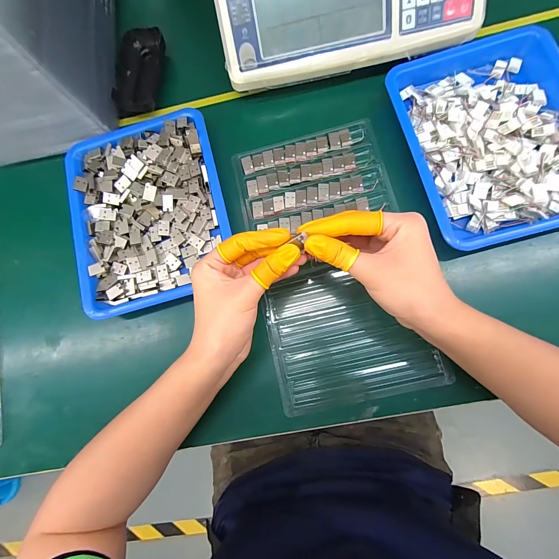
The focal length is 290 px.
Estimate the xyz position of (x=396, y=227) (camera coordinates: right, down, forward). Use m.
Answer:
(0.085, -0.038, 0.209)

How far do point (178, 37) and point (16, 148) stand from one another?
27.9cm

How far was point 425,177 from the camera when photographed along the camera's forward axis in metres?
0.290

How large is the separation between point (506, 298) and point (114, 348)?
0.415 meters

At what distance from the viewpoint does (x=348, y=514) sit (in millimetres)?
304

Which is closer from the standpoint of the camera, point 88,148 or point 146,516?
point 88,148

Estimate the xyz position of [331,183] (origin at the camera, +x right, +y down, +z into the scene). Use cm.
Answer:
(5.8, -10.6, 31.9)

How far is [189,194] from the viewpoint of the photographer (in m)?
0.322

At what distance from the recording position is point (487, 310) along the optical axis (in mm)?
290

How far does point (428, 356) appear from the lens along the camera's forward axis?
28.0 cm

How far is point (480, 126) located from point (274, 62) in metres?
0.230

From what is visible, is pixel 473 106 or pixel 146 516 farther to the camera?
pixel 146 516

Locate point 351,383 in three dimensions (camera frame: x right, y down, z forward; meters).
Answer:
(0.073, 0.105, 0.291)

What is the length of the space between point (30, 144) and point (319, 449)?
1.892 ft

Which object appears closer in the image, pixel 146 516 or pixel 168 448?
pixel 168 448

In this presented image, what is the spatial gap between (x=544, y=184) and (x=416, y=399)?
0.237m

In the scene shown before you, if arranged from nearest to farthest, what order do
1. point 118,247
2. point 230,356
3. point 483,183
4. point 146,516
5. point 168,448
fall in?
point 230,356
point 168,448
point 483,183
point 118,247
point 146,516

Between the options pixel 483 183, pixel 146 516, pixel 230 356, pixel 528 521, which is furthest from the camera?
pixel 146 516

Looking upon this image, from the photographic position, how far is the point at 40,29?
260 mm

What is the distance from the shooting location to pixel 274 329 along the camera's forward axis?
0.299 m

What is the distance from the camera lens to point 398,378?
0.936ft

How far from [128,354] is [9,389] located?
15.3 centimetres

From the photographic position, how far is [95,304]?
1.015ft
